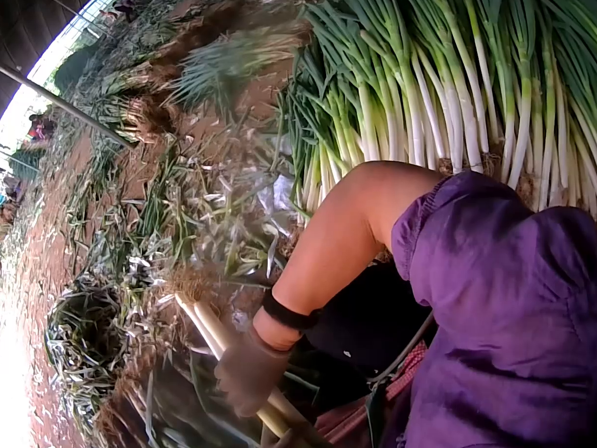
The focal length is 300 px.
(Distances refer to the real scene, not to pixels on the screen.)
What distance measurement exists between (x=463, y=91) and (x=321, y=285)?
636mm

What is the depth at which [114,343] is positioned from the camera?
1620 millimetres

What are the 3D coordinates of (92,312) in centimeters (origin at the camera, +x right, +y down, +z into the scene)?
(-148.8, 62.7, 176.3)

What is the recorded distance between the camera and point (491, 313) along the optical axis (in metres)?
0.146

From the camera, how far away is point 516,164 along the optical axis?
0.622m

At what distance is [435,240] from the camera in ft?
0.651

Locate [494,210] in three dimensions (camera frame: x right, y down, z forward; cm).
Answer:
(13.2, -1.3, 17.2)

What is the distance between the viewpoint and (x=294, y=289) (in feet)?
1.063

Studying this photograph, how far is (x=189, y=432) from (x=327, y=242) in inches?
26.62

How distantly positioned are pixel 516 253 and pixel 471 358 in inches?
4.29

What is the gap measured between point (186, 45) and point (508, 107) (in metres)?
2.884

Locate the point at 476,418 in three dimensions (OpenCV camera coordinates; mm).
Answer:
(141, 135, 161)

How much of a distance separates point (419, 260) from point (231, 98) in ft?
6.949

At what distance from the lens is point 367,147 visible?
864 mm

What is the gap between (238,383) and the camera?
1.165 ft

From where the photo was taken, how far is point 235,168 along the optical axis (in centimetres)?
167.2

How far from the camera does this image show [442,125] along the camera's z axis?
0.700 m
